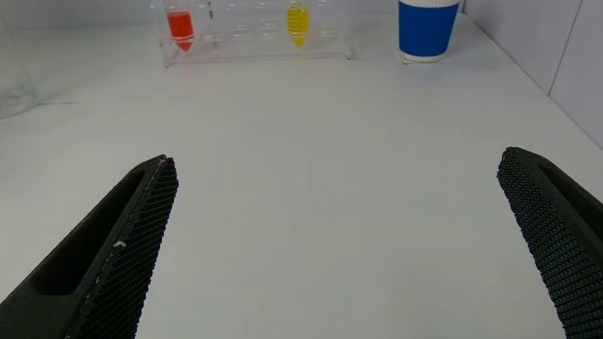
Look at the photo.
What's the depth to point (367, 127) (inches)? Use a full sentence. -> The distance between the lens and point (367, 127) is 16.1 in.
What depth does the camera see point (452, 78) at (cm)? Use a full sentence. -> Along the camera's viewing axis, point (452, 78) is 48.6 cm out.
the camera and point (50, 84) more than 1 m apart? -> No
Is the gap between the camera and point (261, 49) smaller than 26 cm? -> No
